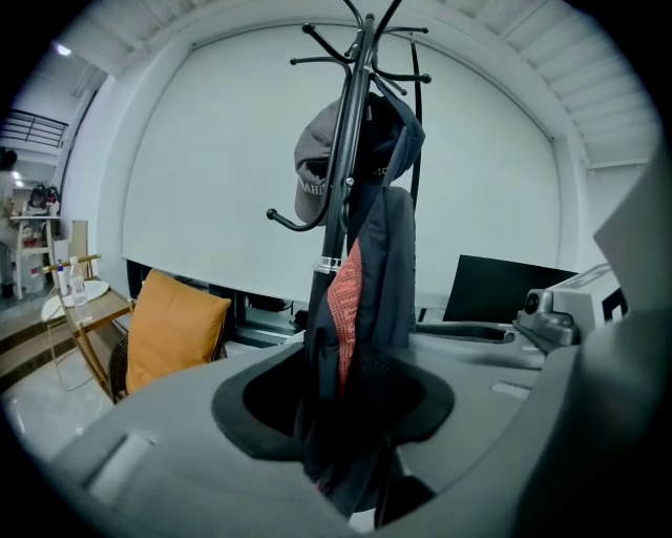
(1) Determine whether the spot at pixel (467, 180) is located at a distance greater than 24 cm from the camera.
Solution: Yes
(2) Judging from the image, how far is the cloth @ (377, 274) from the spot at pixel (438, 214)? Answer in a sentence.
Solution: As the crow flies, the cloth @ (377, 274) to the spot at pixel (438, 214) is 69.6 cm.
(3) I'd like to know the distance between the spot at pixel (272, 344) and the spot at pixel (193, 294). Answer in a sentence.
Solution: In the real scene, the spot at pixel (272, 344) and the spot at pixel (193, 294) are separated by 49.1 cm, point to point.
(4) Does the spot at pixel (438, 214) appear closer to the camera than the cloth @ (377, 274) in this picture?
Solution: No
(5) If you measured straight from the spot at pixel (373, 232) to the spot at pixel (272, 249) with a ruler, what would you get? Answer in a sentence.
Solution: Measured point to point, the spot at pixel (373, 232) and the spot at pixel (272, 249) are 57.4 cm apart.
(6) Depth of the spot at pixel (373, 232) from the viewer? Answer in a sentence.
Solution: The spot at pixel (373, 232) lies at roughly 10.8 cm from the camera.
